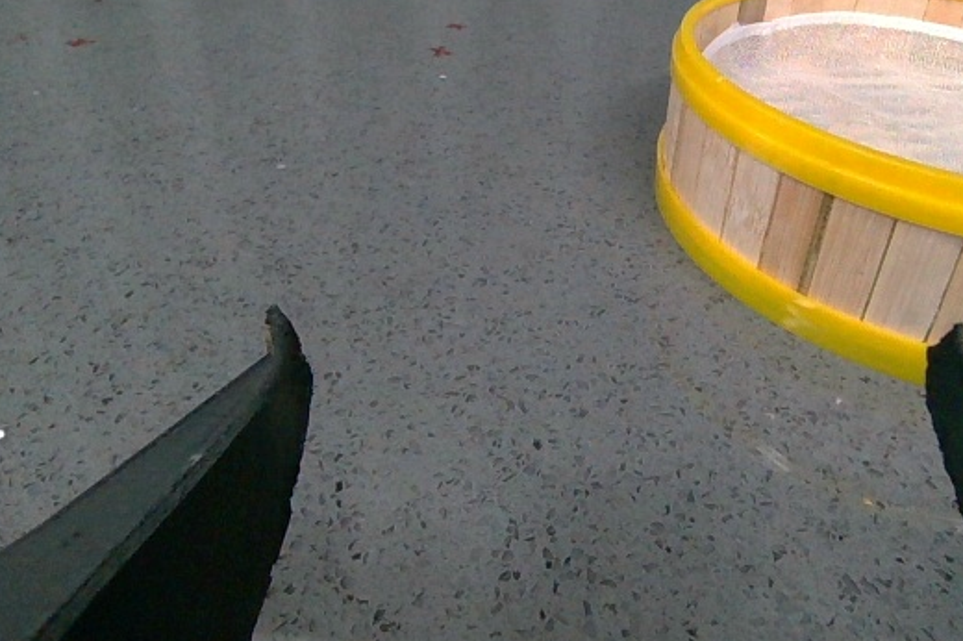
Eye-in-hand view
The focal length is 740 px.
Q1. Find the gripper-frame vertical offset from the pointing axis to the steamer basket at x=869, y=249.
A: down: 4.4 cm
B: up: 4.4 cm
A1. A

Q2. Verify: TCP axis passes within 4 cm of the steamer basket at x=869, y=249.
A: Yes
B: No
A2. B

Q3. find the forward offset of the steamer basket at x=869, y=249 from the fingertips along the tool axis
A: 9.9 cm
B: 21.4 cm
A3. A

